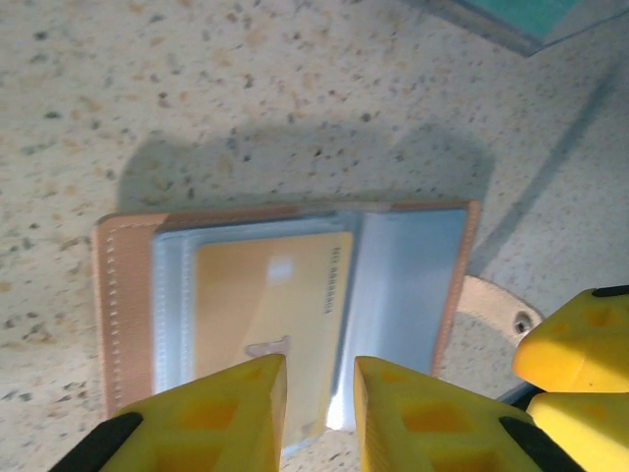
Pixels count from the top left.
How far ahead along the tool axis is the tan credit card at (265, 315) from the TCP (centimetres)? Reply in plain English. For the fingertips to be even with the tan credit card at (265, 315), the arm must advance 2.8 centimetres.
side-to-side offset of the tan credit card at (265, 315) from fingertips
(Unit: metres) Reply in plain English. To line the gripper up with the tan credit card at (265, 315), it needs to move 0.017 metres to the left.
